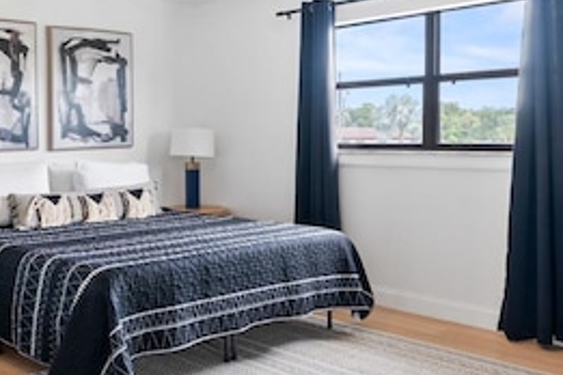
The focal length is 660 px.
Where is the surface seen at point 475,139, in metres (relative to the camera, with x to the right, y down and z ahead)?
(1.17, -0.32, 4.55)

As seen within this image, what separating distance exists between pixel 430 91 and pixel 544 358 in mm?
1737

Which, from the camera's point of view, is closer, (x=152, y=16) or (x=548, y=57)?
(x=548, y=57)

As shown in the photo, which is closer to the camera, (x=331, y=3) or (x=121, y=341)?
(x=121, y=341)

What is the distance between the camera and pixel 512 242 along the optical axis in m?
4.22

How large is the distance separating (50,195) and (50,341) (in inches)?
56.2

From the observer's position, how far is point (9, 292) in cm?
317

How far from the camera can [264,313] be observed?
11.6 feet

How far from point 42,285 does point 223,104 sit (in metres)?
2.90

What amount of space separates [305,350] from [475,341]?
1023 mm

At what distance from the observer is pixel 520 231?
165 inches

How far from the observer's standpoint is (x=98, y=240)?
11.7 ft

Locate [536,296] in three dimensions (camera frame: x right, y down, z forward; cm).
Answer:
(135, 59, 418)

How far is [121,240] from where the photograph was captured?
3616 mm

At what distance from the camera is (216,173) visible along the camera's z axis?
5.74 meters

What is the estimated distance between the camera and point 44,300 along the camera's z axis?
301 centimetres

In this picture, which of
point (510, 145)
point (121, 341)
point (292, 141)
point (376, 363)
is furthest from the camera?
point (292, 141)

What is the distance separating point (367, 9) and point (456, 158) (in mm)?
1189

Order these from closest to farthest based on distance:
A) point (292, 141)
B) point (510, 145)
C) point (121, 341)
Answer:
point (121, 341)
point (510, 145)
point (292, 141)

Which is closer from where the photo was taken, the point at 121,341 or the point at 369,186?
the point at 121,341

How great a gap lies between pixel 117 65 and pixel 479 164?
9.05ft

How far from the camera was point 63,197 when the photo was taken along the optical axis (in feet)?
13.6

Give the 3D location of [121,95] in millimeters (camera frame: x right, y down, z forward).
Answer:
(-1315, -757, 5305)
